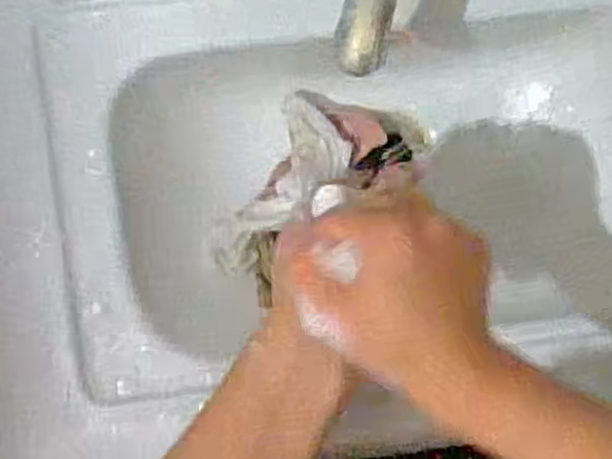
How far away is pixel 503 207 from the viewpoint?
613mm

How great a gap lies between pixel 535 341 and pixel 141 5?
1.225 ft

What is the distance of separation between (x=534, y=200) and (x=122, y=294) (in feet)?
1.050

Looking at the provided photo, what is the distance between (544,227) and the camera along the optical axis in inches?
23.58

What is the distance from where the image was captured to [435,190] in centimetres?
62.6

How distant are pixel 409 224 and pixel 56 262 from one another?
278 millimetres

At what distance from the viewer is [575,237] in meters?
0.587

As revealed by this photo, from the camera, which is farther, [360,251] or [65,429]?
[65,429]

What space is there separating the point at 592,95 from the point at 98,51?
0.357 meters

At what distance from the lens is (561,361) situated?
0.561 meters

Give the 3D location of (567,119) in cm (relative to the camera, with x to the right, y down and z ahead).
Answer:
(20.2, -8.5, 58.3)

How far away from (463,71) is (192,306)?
279mm

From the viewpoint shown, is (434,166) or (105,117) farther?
(434,166)

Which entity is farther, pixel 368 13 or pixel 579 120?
pixel 579 120

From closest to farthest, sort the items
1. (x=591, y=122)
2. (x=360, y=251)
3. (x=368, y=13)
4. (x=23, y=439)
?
(x=360, y=251) → (x=368, y=13) → (x=23, y=439) → (x=591, y=122)

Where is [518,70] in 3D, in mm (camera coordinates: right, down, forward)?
(167, -125, 592)

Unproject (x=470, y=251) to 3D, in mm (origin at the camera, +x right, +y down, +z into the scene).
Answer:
(78, 11, 362)

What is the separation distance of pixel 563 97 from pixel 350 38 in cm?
24.1

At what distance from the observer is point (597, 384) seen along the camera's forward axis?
548 mm

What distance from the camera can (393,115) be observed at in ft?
2.052

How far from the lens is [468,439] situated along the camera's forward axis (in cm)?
34.4

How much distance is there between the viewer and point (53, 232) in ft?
1.738

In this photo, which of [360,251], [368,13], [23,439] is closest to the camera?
[360,251]
